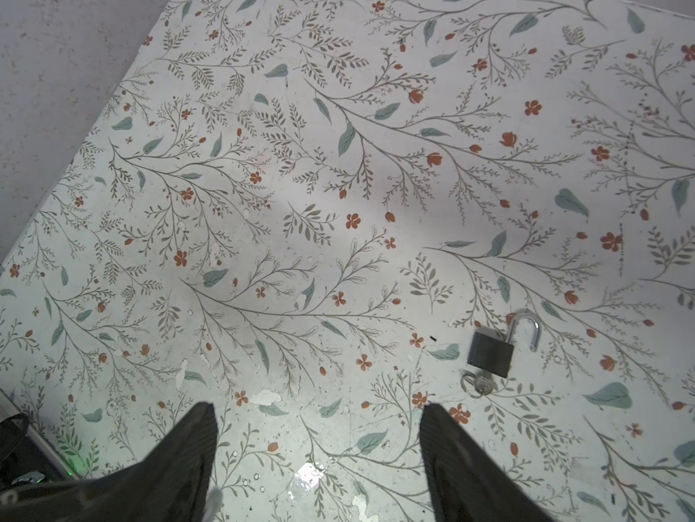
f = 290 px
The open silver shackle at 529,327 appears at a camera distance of 286 mm.
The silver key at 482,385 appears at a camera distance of 275 mm.
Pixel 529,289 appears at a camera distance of 291 mm.
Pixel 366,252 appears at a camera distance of 310 mm.
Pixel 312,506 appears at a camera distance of 275 mm.
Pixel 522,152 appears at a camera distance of 313 mm.
